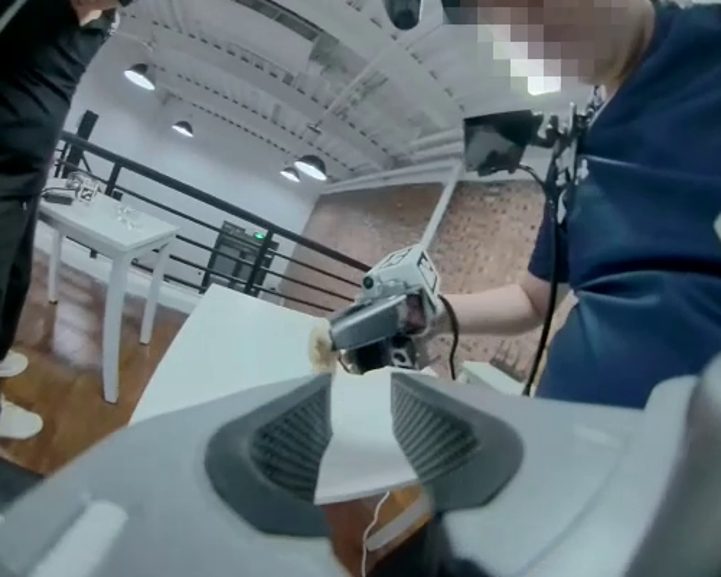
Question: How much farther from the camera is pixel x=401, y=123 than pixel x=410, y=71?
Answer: approx. 3.1 ft

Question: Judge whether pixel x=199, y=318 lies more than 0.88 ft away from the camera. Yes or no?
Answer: yes

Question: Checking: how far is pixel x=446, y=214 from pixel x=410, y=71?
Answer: approx. 5.0 ft

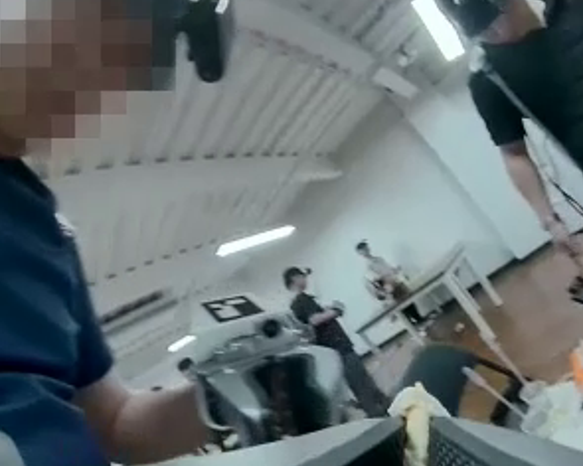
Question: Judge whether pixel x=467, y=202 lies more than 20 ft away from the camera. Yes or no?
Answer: no

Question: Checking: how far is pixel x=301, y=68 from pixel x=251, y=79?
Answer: approx. 1.6 ft

